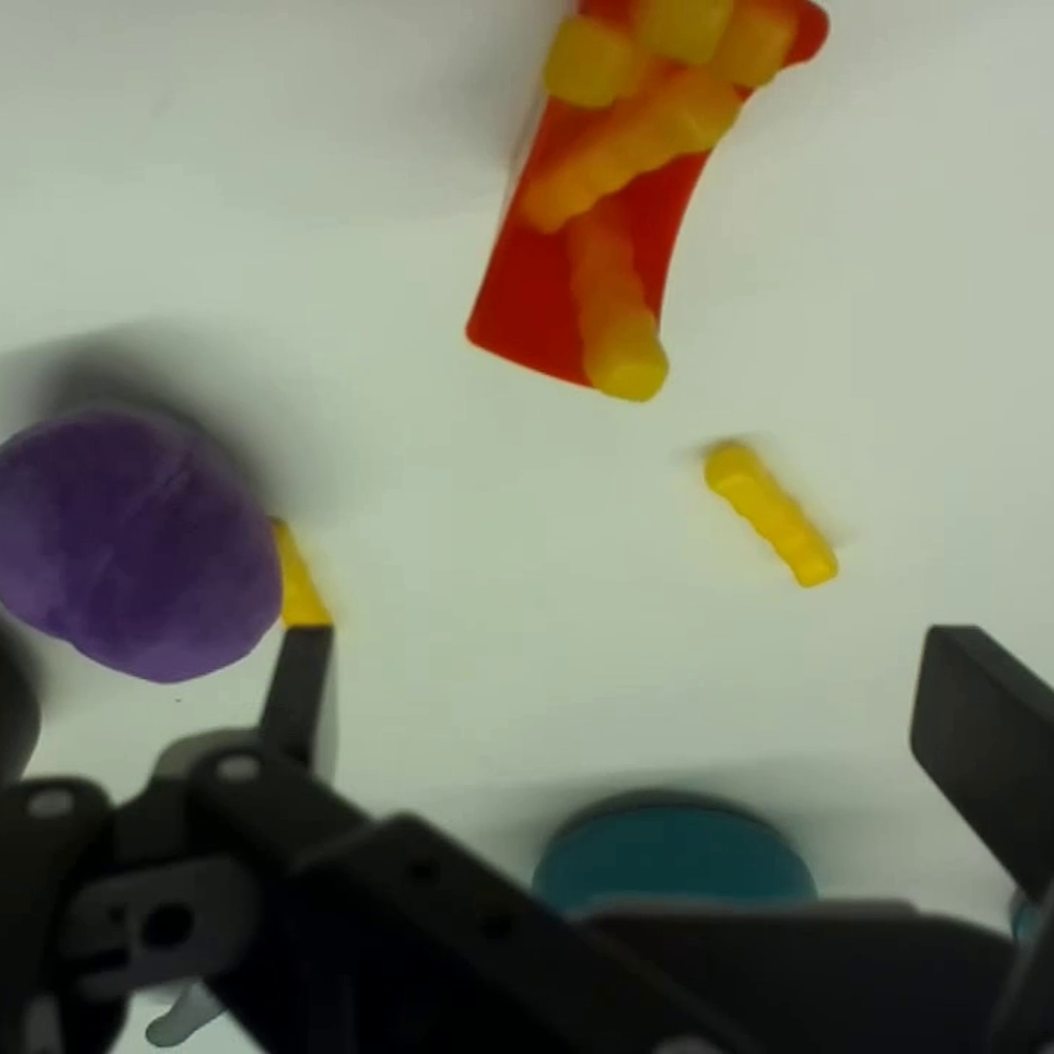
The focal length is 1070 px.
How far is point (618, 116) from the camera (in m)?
0.188
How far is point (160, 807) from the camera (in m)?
0.116
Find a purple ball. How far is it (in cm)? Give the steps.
Pixel: (116, 521)
Endpoints: (72, 644), (189, 428)
Apparent span = sqrt((189 - 72)^2 + (644 - 428)^2) = 246 px
Physical span ≈ 6.4 cm
Distance = focal length * physical span / apparent span = 1070 * 6.4 / 246 = 27.8 cm
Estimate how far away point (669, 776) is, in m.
0.397
